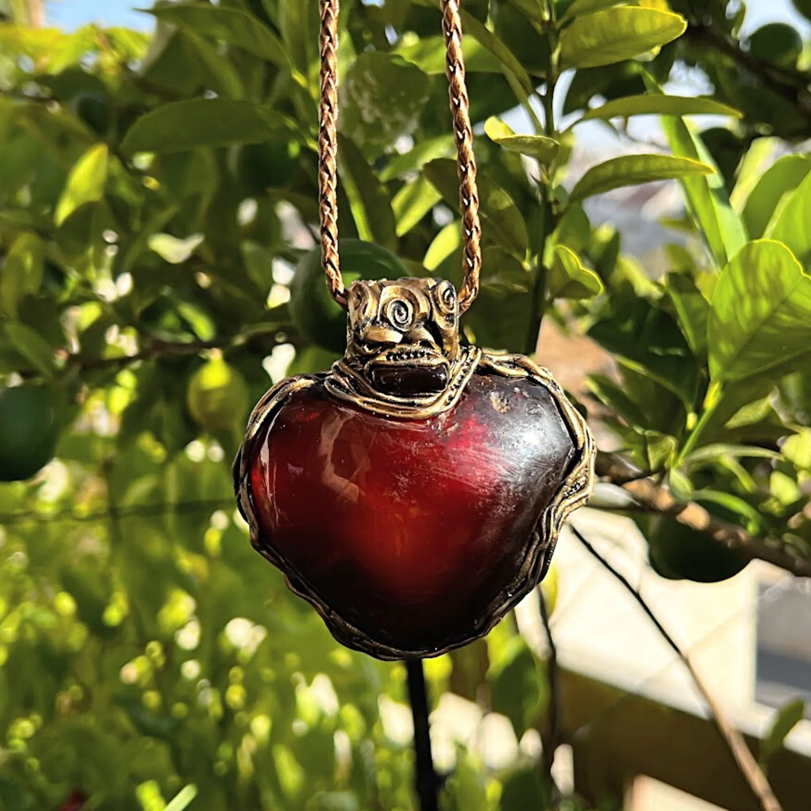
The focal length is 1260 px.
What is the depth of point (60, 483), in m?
0.430
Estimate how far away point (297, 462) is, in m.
0.195
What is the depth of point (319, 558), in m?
0.198
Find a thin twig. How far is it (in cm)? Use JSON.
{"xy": [552, 699], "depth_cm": 32.2}
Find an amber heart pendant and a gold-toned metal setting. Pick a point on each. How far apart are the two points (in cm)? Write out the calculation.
Amber heart pendant: at (413, 477), depth ≈ 19.3 cm
Gold-toned metal setting: at (392, 389), depth ≈ 19.4 cm
Gap across the image ≈ 1.4 cm
Depth gap = 19.4 - 19.3 = 0.1 cm
Straight-line distance = √(gap across the image² + depth gap²) = √(1.4² + 0.1²) = 1.4 cm
